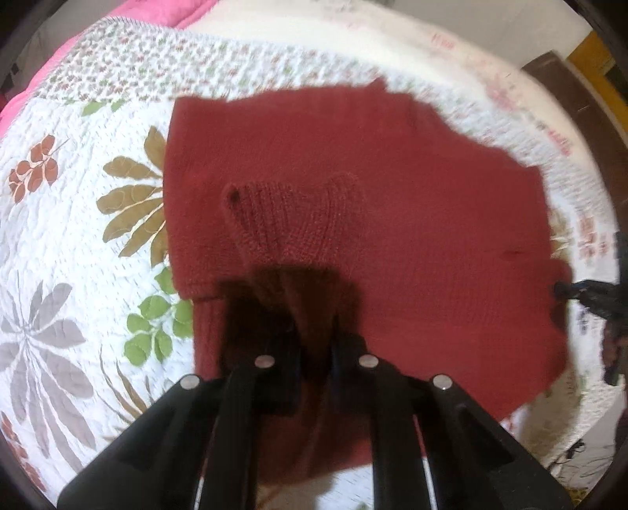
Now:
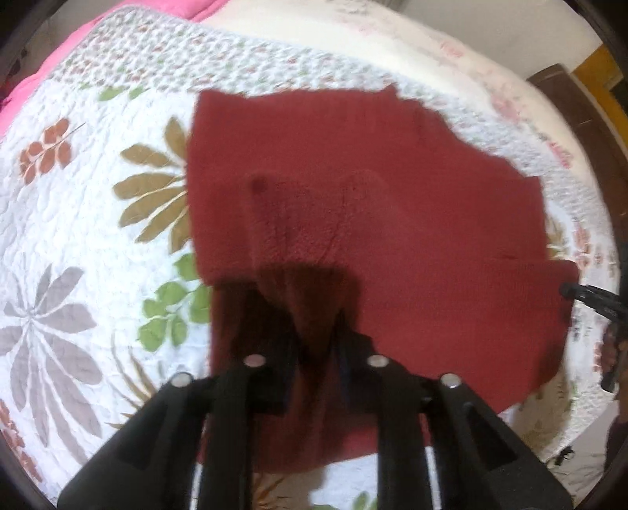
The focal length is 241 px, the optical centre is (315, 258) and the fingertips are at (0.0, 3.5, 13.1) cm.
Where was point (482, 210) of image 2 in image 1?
[480, 204]
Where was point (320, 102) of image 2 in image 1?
[304, 100]
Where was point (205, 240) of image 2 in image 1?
[184, 251]
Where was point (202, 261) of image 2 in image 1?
[182, 272]
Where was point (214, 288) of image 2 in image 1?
[195, 301]
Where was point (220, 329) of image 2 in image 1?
[204, 342]
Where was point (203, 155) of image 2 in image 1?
[180, 163]
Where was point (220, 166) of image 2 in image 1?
[199, 173]
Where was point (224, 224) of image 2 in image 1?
[205, 233]
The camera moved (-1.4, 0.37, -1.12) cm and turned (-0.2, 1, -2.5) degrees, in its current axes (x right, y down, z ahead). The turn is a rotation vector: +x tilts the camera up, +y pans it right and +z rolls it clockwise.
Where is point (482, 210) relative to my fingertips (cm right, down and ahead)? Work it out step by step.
In image 1: (480, 204)
Lens distortion: too large to triangulate
Depth by eye ≈ 24.6 cm
Right of the camera ≈ 21.1 cm
Down from the camera ≈ -6.0 cm
From the fingertips = (right, down, depth) - fingertips = (21.1, -6.0, 24.6) - (0.0, 3.5, 13.1) = (21.1, -9.5, 11.5) cm
Is that point where the fingertips would close? no
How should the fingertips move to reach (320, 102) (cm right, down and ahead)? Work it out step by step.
In image 1: (304, 100)
Lens distortion: too large to triangulate
Depth by eye ≈ 21.2 cm
Right of the camera ≈ 0.6 cm
Down from the camera ≈ -16.2 cm
From the fingertips = (right, down, depth) - fingertips = (0.6, -16.2, 21.2) - (0.0, 3.5, 13.1) = (0.6, -19.7, 8.1) cm
Is that point where the fingertips would close? no
